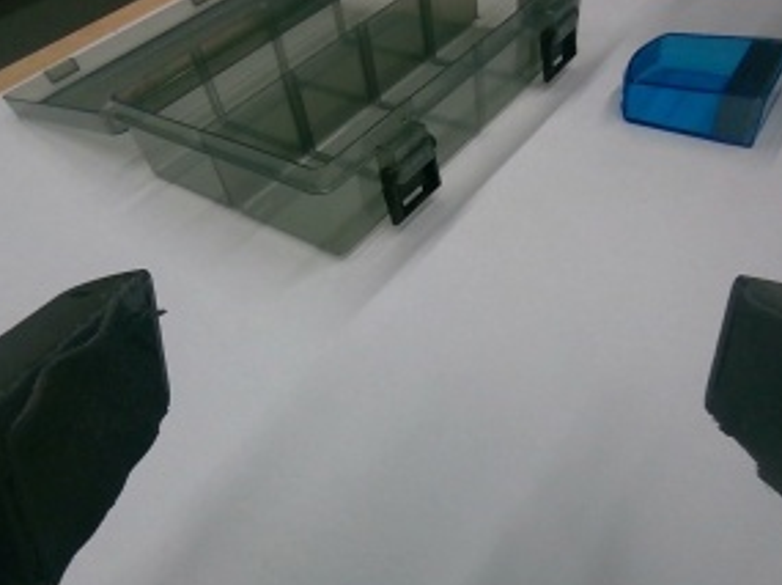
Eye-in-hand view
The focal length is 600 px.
Operator: How much is the width of the blue box?
Robot: 5.9 cm
Operator: Straight-line distance, the case at column 319, row 119 to the blue box at column 703, row 86?
Robot: 16.9 cm
Operator: How much distance separates the camera from the case?
Robot: 27.4 cm
